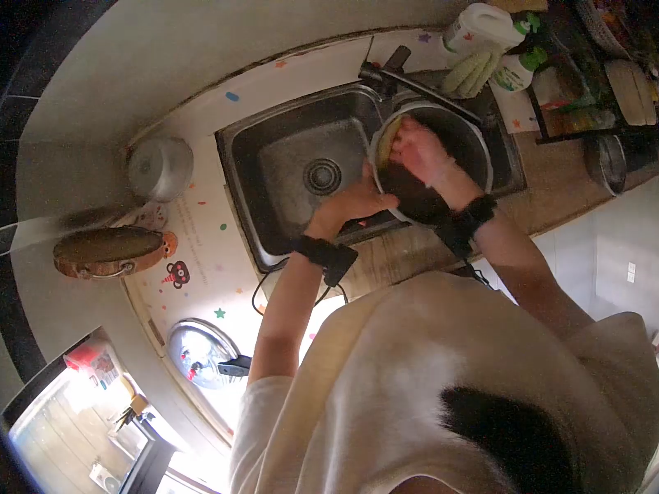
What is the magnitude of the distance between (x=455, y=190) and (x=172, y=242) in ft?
2.071

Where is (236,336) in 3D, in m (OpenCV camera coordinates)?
(-0.243, 0.224, 0.590)

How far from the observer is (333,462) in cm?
14.5

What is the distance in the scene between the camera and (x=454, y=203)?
1.091ft

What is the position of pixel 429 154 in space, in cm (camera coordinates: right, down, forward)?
(14.5, -14.0, 33.9)

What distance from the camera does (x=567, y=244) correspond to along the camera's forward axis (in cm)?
120.4

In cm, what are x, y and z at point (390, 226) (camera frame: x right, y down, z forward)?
(13.2, -4.5, 54.2)

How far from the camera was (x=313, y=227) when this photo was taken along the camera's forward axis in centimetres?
37.6

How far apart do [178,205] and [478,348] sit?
65.6 centimetres

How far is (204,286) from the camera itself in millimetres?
578

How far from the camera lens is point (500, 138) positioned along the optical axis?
51.2cm

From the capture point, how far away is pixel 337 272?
408mm

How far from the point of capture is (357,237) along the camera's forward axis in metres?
0.551

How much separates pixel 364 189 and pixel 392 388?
29.1 cm

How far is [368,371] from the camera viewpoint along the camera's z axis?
8.28 inches

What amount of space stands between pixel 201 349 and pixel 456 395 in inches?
25.92
